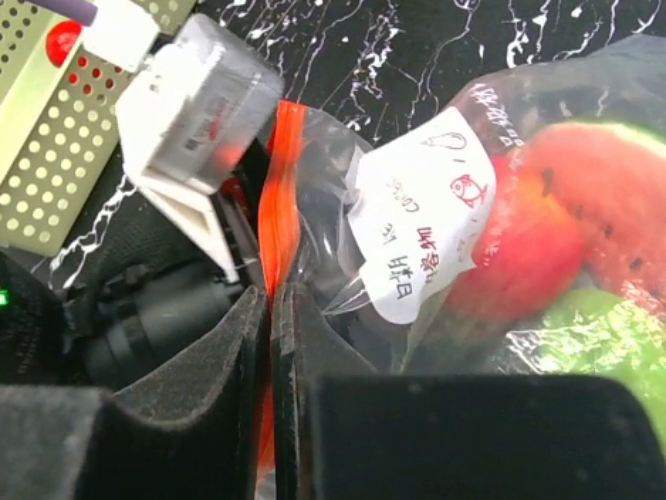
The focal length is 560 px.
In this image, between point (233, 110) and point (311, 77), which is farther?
point (311, 77)

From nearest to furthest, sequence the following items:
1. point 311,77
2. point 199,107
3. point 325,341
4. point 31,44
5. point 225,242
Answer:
point 325,341 → point 199,107 → point 225,242 → point 311,77 → point 31,44

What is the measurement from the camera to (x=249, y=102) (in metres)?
0.161

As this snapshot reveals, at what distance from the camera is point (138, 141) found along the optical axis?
16.0 centimetres

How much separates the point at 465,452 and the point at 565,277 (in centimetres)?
20.5

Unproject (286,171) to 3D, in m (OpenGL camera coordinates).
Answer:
(-0.014, 0.023, -0.160)

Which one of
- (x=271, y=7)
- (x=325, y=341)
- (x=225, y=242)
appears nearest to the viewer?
(x=325, y=341)

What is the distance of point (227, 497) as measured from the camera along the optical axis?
8.4 cm

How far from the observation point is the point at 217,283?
20.4 centimetres

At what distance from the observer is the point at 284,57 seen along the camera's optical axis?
0.425 m

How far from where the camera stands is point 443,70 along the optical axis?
1.209 ft

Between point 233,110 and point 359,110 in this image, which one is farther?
point 359,110

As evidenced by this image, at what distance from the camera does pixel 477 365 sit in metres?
0.232

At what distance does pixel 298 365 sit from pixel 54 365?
0.401ft

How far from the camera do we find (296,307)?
0.126m

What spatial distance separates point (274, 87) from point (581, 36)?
10.11 inches

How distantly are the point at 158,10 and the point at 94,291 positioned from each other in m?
0.330

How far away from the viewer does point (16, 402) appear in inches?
1.30

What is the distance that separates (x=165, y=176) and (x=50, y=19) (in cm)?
51.7

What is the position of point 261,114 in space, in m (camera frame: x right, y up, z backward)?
(-0.021, 0.041, -0.165)

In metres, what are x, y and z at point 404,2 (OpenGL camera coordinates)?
(0.051, 0.178, -0.398)

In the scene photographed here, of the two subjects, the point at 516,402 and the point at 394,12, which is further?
the point at 394,12

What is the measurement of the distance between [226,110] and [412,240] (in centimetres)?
6.8
